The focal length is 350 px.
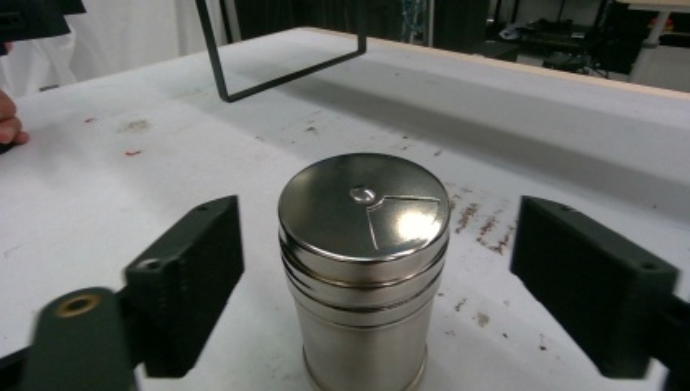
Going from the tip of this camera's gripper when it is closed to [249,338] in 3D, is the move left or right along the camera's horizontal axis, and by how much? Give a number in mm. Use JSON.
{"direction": "left", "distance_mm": 47}

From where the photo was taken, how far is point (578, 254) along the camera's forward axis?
0.078 m

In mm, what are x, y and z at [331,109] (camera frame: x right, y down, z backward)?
(-12, -77, -318)

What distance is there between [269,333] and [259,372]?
16mm

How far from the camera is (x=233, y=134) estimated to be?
287 mm

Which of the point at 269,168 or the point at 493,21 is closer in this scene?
the point at 269,168

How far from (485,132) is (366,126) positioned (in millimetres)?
93

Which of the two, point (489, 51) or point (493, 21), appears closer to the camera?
point (489, 51)

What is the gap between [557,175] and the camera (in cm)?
22.4

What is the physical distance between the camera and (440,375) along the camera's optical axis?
0.418ft

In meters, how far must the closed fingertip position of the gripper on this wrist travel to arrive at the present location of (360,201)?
0.026

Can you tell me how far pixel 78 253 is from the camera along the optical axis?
0.184 meters

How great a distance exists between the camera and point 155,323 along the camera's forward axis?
2.52 inches

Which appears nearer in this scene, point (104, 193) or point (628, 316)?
point (628, 316)

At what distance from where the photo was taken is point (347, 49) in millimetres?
479

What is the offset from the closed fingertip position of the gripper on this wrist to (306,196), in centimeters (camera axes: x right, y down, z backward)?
(-1.9, -0.8, 2.2)

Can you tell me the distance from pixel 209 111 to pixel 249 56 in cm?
18.1

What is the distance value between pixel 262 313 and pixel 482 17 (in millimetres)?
2620

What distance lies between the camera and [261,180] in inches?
9.15

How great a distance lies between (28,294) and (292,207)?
16.1 cm

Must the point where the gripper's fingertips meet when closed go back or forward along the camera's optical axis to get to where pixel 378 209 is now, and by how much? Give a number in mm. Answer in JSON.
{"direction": "back", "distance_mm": 28}

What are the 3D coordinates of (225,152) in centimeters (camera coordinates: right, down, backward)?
(-8.9, -3.2, -26.3)

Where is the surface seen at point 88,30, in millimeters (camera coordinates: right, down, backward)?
(-999, -646, -1368)

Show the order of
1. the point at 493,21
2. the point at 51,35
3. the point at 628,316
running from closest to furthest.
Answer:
the point at 628,316
the point at 51,35
the point at 493,21

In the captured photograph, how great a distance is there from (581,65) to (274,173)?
63.26 inches

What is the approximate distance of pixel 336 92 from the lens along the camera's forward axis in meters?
0.355

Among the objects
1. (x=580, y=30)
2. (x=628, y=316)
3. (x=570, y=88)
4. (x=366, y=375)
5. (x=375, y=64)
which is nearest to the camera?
(x=628, y=316)
